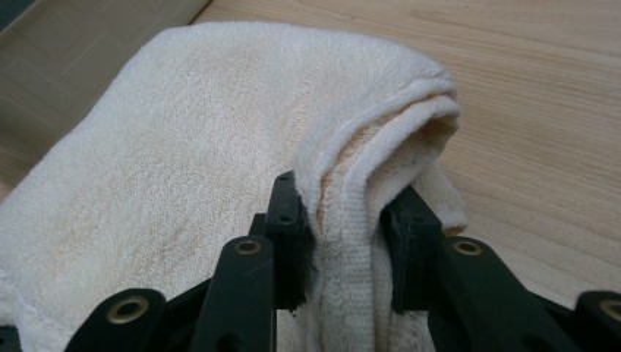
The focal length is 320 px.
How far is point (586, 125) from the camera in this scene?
0.424ft

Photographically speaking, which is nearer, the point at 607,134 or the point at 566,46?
the point at 607,134

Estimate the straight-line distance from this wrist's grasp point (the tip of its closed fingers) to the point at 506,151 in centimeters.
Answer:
7.9

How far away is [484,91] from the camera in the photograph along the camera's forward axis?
0.150 meters

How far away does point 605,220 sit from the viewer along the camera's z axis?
0.368ft

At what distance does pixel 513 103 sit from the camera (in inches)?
5.63

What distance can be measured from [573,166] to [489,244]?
0.046 m

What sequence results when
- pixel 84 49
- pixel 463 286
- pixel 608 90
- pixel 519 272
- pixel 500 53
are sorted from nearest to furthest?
pixel 463 286
pixel 519 272
pixel 608 90
pixel 500 53
pixel 84 49

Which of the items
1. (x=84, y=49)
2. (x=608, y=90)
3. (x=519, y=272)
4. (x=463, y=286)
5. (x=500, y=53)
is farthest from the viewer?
(x=84, y=49)

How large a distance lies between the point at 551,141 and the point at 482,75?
45 millimetres

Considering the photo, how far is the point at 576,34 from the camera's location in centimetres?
15.0

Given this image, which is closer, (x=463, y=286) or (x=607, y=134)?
(x=463, y=286)

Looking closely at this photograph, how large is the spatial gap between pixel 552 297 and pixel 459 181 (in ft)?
0.168

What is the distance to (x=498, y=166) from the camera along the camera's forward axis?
13.2 centimetres

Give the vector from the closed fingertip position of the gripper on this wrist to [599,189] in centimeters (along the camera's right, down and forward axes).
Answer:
(9.9, -0.1, 0.5)

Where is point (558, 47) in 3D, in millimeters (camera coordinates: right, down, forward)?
(118, -60, 149)

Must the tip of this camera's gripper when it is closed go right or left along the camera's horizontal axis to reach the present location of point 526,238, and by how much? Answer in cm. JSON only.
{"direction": "right", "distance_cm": 7.1}

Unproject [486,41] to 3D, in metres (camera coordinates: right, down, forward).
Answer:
(0.091, -0.069, 0.163)

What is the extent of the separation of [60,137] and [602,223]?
283mm

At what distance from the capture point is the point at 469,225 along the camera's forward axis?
0.121m

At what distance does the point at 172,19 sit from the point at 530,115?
0.237m

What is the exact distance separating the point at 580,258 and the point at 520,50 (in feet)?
0.332

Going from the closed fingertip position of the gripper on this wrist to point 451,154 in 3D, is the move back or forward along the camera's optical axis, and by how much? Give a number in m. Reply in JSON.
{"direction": "forward", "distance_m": 0.028}

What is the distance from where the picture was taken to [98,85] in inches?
8.24

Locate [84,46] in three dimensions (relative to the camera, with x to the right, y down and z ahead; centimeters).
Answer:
(-13.7, -7.9, 19.2)

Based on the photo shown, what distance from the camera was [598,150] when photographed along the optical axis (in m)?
0.124
